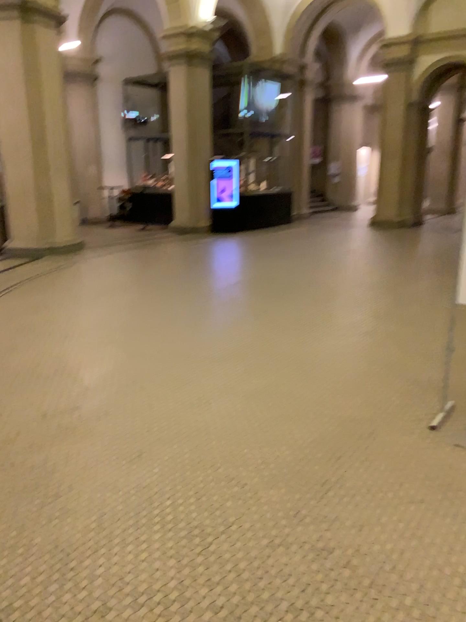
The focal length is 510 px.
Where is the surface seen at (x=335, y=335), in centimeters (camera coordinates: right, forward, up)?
(93, 465, -28)

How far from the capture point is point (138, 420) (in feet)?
10.3

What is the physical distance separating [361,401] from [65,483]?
1.90 m

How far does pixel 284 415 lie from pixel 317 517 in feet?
3.18

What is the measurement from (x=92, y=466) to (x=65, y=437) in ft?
1.24

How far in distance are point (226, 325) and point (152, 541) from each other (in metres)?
2.96

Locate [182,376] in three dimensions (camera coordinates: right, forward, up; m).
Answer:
(-0.37, 3.80, -0.53)

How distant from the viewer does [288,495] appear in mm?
2426

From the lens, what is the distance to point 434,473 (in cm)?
260

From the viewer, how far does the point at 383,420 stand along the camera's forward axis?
3135 mm

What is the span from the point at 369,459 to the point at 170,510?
1087mm

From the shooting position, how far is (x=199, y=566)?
6.57 feet

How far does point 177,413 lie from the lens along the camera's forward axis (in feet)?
10.6

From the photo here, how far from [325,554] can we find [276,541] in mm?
201

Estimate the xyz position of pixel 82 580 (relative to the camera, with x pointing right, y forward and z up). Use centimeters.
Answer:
(-56, 194, -104)

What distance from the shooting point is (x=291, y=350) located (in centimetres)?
433

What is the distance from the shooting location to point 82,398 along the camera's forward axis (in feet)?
11.3

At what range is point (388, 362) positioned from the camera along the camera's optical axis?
4031 mm

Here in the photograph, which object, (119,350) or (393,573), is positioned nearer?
(393,573)
